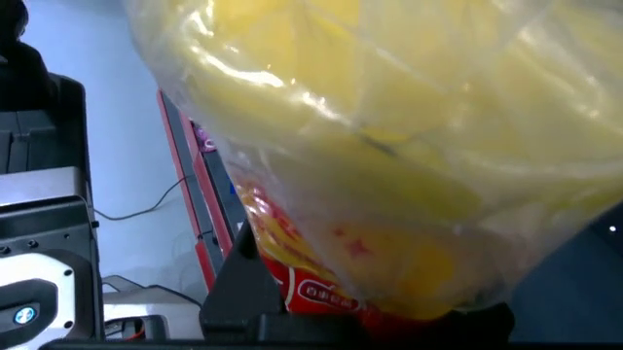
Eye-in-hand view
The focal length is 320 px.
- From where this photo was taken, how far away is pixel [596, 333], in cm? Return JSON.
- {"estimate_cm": 25.9}
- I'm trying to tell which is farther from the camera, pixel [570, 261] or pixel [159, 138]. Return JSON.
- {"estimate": "pixel [159, 138]"}
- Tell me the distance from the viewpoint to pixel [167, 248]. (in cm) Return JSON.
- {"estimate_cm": 109.7}
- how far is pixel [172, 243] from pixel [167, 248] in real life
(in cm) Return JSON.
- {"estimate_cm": 2.2}
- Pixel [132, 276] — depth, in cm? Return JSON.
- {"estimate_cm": 103.3}
